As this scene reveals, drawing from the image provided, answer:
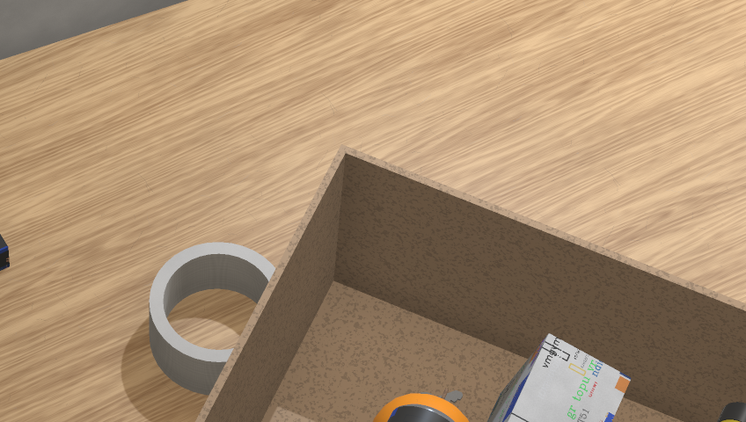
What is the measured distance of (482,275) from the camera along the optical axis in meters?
2.215

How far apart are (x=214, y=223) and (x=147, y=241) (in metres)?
0.050

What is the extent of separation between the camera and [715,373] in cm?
219.2

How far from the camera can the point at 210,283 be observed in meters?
2.291

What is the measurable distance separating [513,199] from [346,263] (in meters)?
0.148

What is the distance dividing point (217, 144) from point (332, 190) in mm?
213

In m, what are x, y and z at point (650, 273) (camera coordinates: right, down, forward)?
(0.180, 0.041, 2.127)

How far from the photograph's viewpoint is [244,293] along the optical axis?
2.294 m

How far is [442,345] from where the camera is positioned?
7.483 feet

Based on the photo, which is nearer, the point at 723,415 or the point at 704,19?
the point at 723,415

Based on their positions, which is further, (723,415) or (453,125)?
(453,125)

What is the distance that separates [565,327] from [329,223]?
0.176m

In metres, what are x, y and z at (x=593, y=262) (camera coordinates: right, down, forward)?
(0.144, 0.034, 2.144)

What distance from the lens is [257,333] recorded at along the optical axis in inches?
82.95

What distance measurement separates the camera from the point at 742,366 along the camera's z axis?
7.124 ft

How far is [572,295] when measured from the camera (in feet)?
7.179

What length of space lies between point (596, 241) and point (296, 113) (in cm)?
23.8

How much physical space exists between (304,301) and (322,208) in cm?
9.4

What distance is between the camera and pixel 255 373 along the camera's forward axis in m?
2.154

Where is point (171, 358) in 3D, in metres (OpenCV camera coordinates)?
(-0.137, 0.101, 2.231)

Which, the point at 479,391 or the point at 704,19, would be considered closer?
the point at 479,391
